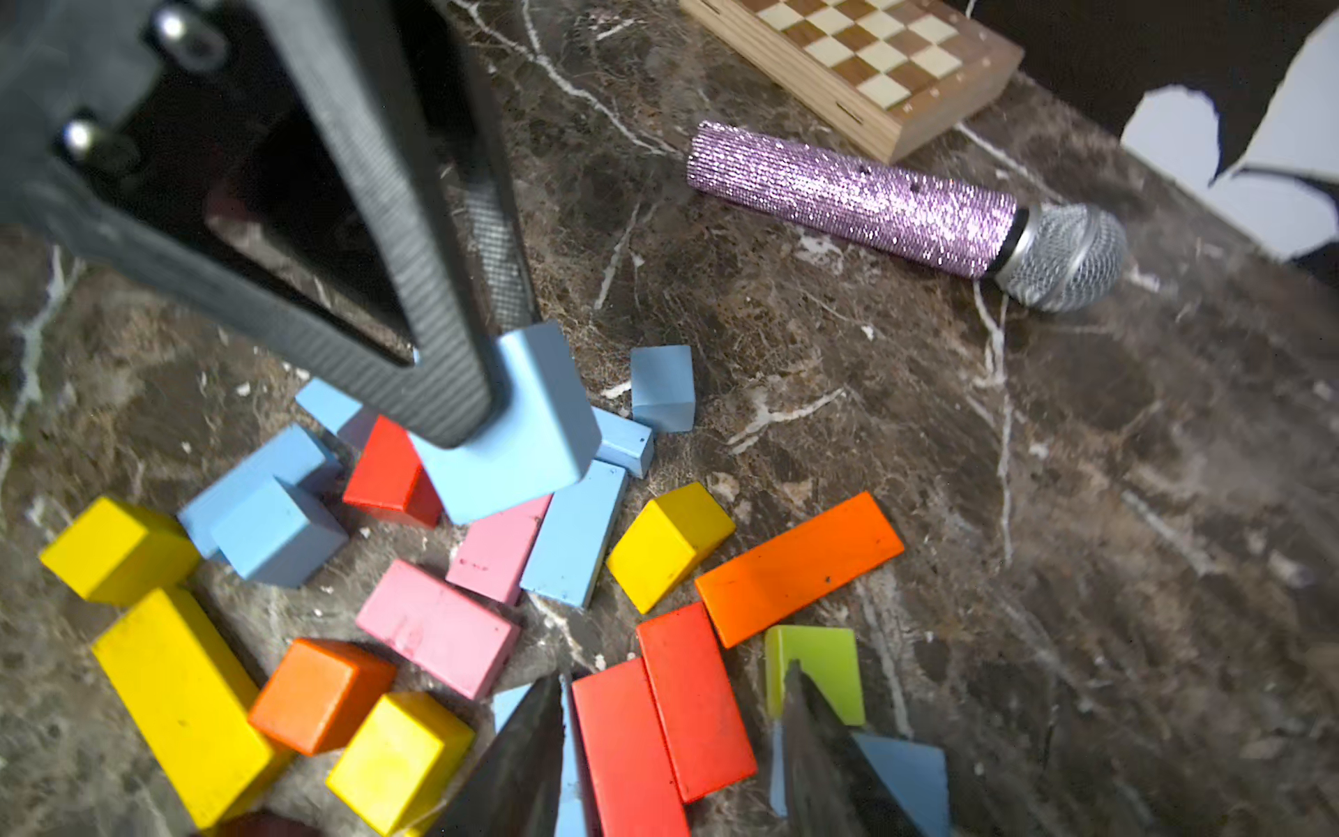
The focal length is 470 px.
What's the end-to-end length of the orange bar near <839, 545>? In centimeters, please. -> Looks like 8.8 cm.
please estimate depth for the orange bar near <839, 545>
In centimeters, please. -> Roughly 20.5 cm.
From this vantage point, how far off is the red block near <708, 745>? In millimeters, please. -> About 175 mm from the camera.
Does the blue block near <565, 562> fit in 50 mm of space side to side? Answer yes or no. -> Yes
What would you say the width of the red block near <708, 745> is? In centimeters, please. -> The red block near <708, 745>: about 2.9 cm.
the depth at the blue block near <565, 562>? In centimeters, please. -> The blue block near <565, 562> sits about 20.1 cm away.
